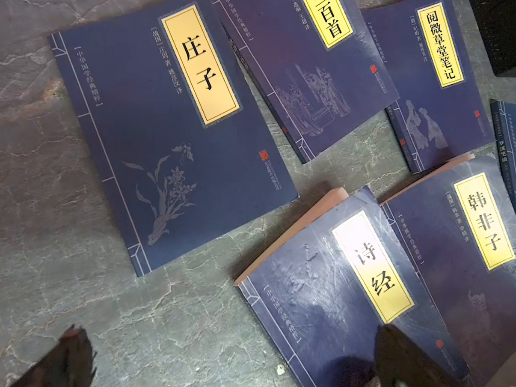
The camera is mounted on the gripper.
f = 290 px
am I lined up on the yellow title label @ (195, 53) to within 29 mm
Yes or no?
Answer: No.
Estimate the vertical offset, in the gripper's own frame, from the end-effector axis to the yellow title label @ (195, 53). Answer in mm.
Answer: It's 65 mm up.
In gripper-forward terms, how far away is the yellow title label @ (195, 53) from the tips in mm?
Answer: It's 195 mm.
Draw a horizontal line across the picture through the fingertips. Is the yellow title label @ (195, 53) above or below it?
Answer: In the picture, the yellow title label @ (195, 53) is above the fingertips.
